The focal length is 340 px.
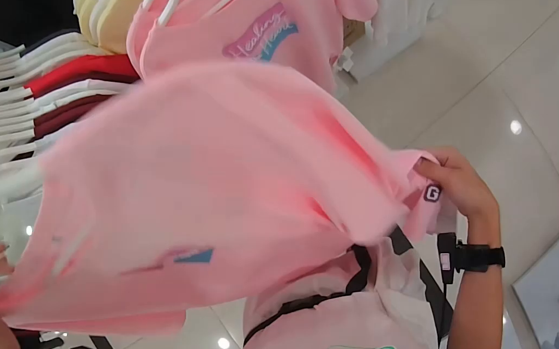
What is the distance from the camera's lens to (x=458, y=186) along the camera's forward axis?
36.8 cm

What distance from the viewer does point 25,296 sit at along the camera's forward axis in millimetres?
247

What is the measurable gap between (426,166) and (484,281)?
169mm

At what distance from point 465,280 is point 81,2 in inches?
29.39

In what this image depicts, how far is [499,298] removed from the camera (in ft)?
1.118

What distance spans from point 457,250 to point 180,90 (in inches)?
15.60

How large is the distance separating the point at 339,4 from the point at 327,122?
46.1cm

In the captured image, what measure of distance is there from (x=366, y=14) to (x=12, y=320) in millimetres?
800

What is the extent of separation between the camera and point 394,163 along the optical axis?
385mm

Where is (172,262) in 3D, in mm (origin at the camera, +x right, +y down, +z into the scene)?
(-137, 114, 407)

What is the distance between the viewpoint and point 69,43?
0.490 meters

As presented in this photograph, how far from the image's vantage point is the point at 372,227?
349 millimetres

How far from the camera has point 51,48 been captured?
47.6 centimetres

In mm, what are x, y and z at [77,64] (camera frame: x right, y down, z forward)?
(-334, -190, 467)

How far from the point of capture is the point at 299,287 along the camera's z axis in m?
0.450

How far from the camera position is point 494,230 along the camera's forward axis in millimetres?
357

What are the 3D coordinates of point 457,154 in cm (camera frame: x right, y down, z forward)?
(23.1, -2.7, 39.0)
